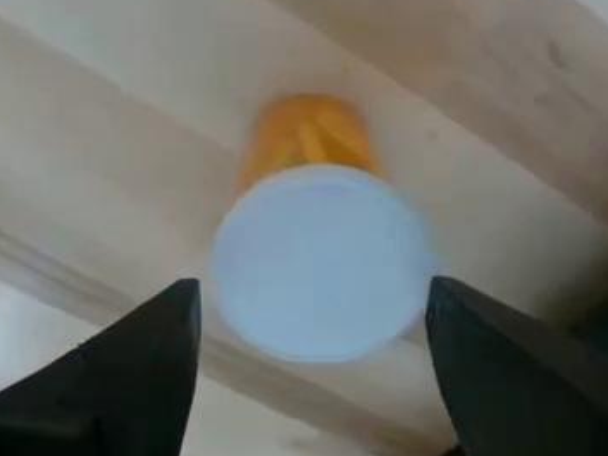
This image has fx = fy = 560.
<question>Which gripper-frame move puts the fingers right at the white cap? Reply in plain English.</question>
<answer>It's 0.1 cm right, 0.7 cm up and 0.3 cm forward.</answer>
